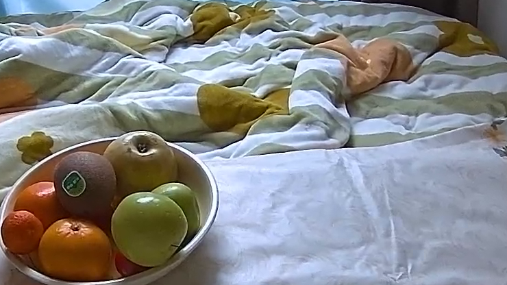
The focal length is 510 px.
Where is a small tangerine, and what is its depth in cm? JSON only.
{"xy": [20, 231], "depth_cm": 39.3}
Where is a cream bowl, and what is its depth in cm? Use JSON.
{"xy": [203, 207], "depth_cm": 44.3}
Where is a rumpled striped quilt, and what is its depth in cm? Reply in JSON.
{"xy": [126, 55], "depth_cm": 106.5}
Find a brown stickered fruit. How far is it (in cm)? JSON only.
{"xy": [85, 183], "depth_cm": 40.5}
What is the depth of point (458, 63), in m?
1.043
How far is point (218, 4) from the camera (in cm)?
132.9
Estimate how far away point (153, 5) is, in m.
1.300
